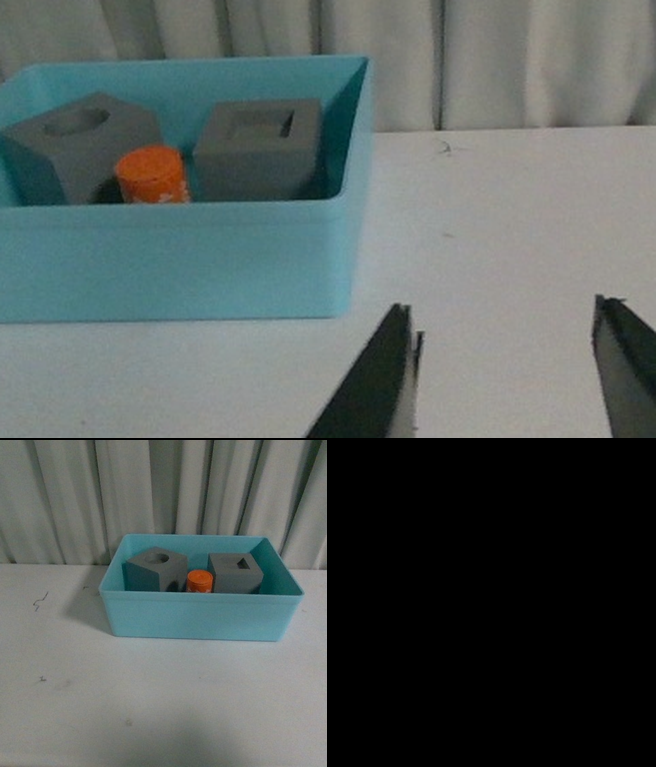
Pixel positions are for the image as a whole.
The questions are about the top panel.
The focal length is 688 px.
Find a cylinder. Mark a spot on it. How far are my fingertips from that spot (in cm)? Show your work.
Where the fingertips would meet: at (473, 316), depth ≈ 10.0 cm
Cylinder: at (152, 176), depth ≈ 48.3 cm
Forward = object depth − fingertip depth = 48.3 − 10.0 = 38.3 cm
Right of the fingertips ≈ -19.6 cm
Down from the fingertips ≈ -1.2 cm
Distance = √(forward² + right² + down²) = √(38.3² + (-19.6)² + (-1.2)²) = 43.0 cm
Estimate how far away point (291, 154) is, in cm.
51.5
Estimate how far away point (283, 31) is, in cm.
63.3
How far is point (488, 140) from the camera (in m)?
0.685
